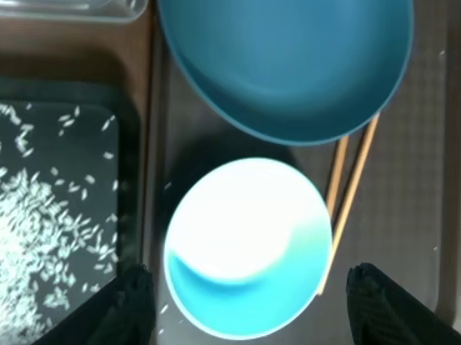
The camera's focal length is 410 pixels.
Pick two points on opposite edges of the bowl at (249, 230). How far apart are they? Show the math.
Actual size ≈ 12.2 cm
Opposite edges: (217, 336), (276, 161)
Size in the image = √((276 − 217)² + (336 − 161)²) = 185 px
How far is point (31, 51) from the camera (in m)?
0.27
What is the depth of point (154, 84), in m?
0.29
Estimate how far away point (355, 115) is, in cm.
31.0
